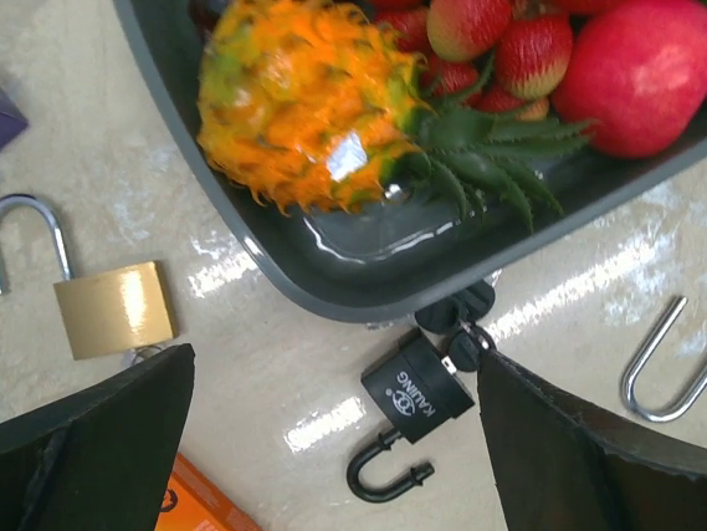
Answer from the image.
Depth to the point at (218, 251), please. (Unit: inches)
12.1
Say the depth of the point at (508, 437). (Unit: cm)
11.3
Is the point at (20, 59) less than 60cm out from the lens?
yes
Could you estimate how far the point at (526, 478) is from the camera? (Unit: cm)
10.2
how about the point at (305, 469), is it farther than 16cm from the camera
yes
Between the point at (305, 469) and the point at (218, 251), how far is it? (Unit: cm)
15.3
